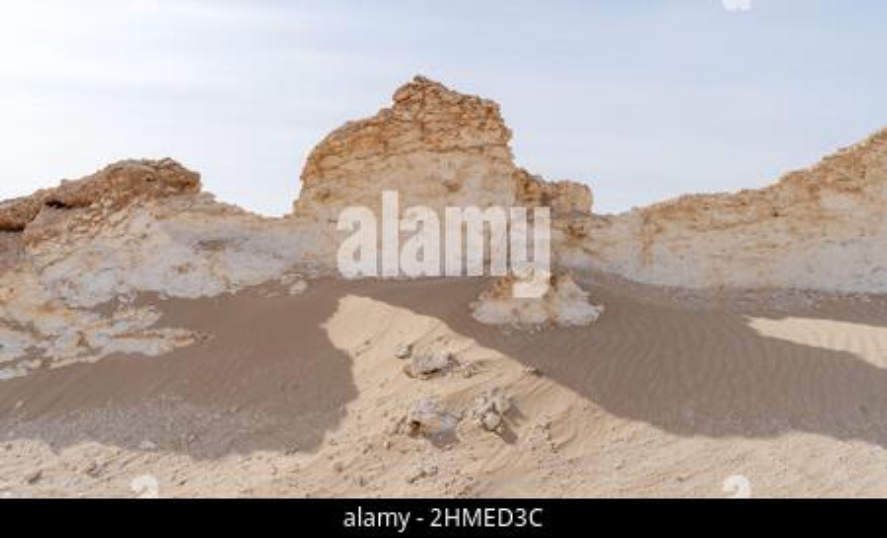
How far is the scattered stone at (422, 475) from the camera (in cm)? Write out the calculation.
Opposite edges: (405, 479), (438, 467)
Physical span: about 28.7 cm
Span in the image = sqrt((438 - 405)^2 + (479 - 467)^2) = 35 px
Focal length: about 850 px
Distance = focal length * physical span / span in the image = 850 * 28.7 / 35 = 697.0 cm
